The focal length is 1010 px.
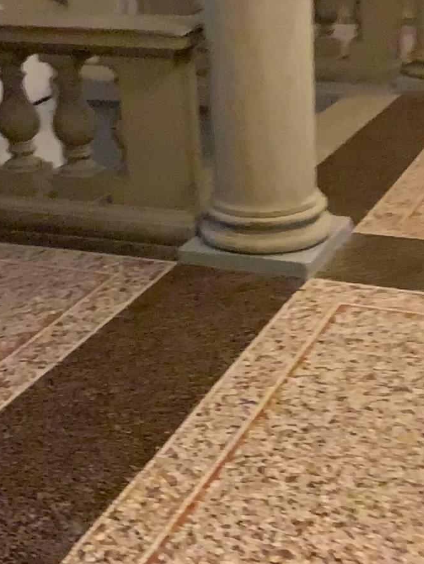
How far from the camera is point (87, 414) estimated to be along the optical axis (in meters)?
2.85

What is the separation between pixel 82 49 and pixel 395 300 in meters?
1.60

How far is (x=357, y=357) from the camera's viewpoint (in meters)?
3.06

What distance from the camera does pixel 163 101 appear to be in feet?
12.8

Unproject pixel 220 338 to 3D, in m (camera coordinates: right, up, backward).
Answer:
(0.03, -0.18, -3.24)

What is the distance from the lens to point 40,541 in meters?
2.33

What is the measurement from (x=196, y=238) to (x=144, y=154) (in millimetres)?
400

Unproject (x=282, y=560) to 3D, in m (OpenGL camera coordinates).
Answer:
(0.15, -0.61, -2.21)

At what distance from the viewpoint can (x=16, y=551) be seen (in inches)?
90.8

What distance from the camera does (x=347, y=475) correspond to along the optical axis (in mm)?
2496

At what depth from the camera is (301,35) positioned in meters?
3.57

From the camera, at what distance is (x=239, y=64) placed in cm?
354

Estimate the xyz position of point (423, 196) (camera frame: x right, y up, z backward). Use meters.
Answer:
(0.93, 0.38, -4.39)

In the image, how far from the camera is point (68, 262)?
155 inches
